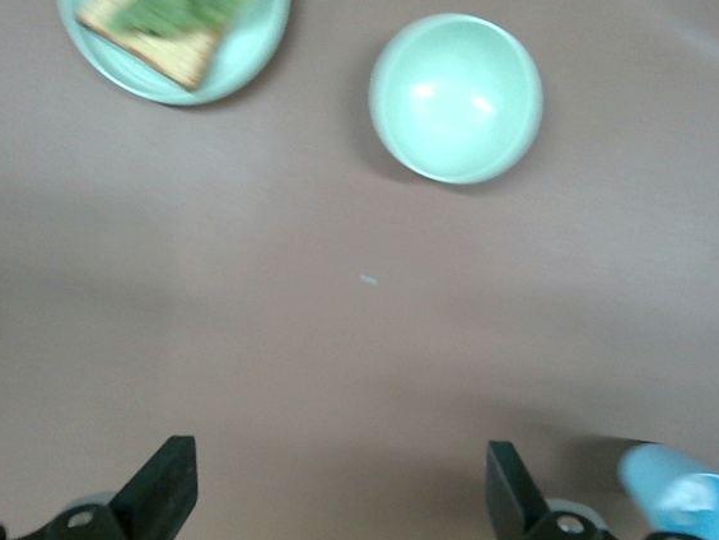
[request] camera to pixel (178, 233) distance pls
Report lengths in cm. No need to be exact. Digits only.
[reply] 48
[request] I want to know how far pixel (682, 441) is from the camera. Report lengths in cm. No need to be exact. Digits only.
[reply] 48
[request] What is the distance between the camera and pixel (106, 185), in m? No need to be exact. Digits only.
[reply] 0.48
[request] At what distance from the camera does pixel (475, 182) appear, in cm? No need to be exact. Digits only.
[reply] 46
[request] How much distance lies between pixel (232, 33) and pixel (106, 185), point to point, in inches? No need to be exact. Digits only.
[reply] 7
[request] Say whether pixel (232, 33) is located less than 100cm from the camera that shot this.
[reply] Yep.
